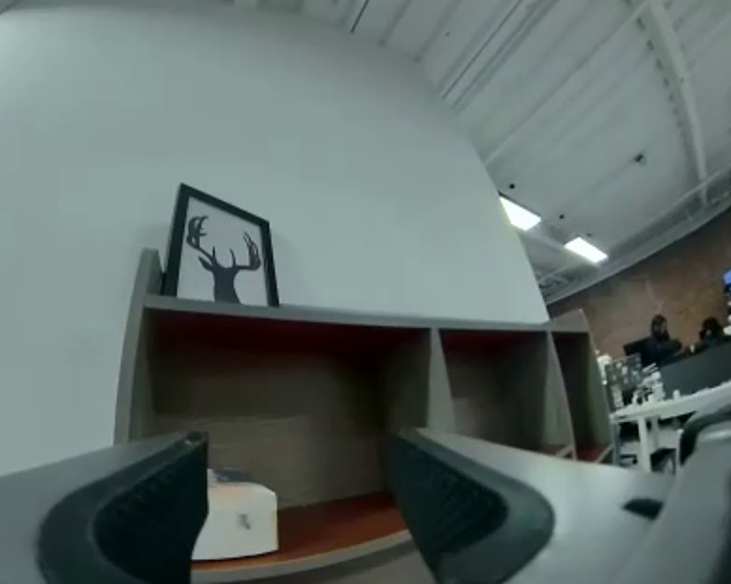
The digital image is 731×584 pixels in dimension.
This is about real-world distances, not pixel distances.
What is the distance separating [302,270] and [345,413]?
22.6 cm

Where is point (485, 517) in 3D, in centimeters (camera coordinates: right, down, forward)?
(2.8, 4.8, 5.2)

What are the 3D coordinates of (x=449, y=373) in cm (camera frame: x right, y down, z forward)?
(15.1, 14.4, 50.2)

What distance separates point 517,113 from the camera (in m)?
1.805

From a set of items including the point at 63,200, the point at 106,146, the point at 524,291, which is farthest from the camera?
the point at 524,291

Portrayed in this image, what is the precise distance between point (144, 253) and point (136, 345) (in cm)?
8.5

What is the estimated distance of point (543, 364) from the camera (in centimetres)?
49.5

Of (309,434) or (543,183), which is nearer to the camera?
(309,434)

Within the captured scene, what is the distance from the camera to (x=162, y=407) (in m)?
0.254

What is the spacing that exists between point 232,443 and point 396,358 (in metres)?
0.232

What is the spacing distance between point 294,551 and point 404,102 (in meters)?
1.259

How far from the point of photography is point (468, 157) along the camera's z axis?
3.400 ft

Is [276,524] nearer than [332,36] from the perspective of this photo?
Yes

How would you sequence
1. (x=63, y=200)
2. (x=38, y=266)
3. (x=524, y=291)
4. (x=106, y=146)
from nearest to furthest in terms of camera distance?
(x=38, y=266), (x=63, y=200), (x=106, y=146), (x=524, y=291)

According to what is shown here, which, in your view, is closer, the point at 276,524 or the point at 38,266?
the point at 276,524

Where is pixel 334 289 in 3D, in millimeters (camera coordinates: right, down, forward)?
(-50, -5, 461)

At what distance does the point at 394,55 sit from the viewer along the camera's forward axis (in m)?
1.310

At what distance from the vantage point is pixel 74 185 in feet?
0.931

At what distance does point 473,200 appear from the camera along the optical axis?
876 mm

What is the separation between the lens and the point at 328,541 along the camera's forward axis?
20.7 centimetres

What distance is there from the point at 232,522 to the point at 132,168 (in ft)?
1.703

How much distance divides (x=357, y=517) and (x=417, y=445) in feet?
0.915

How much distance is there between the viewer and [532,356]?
513mm
